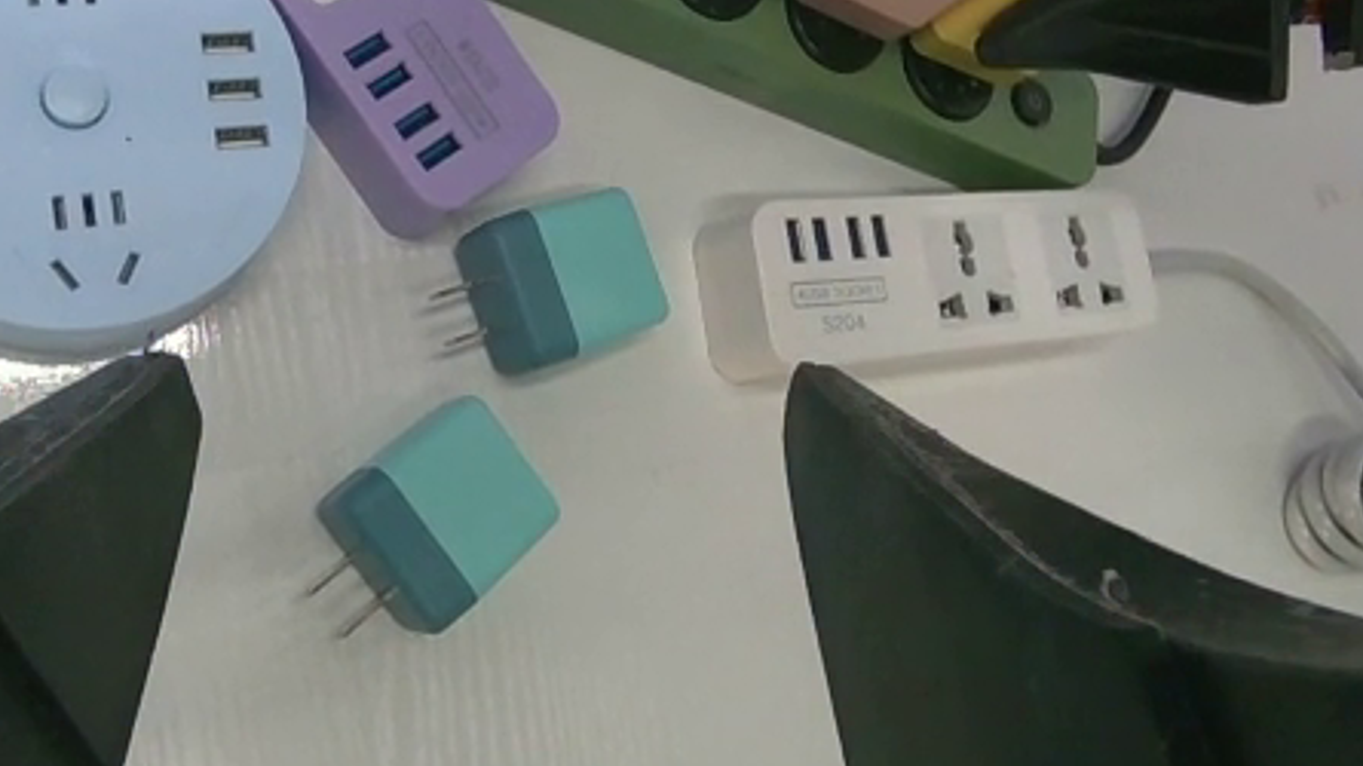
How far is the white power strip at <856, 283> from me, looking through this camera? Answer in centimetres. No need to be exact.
35
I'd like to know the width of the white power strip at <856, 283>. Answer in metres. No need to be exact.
0.05
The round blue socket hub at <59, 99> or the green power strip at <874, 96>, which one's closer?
round blue socket hub
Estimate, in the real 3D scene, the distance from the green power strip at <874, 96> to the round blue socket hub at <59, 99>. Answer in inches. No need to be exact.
9
